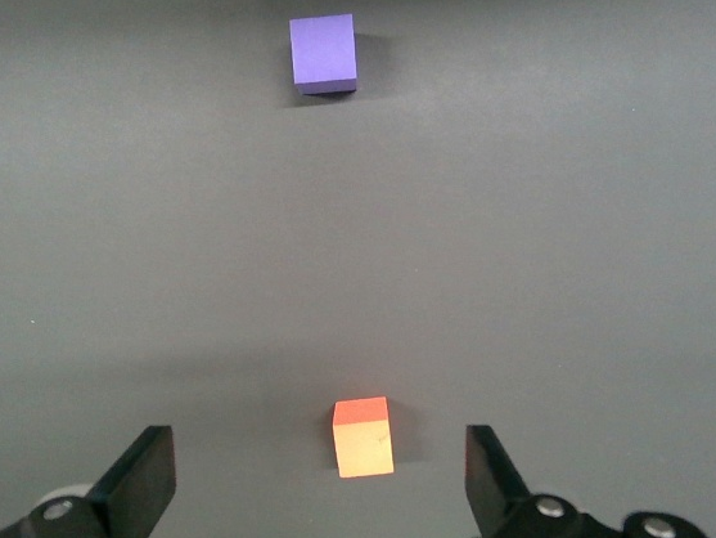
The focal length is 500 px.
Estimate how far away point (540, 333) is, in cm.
57.6
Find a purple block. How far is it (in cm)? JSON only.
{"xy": [323, 52], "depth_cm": 48.3}
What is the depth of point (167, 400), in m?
0.61
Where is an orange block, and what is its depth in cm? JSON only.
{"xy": [360, 420], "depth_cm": 55.0}
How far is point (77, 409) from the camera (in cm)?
61.4
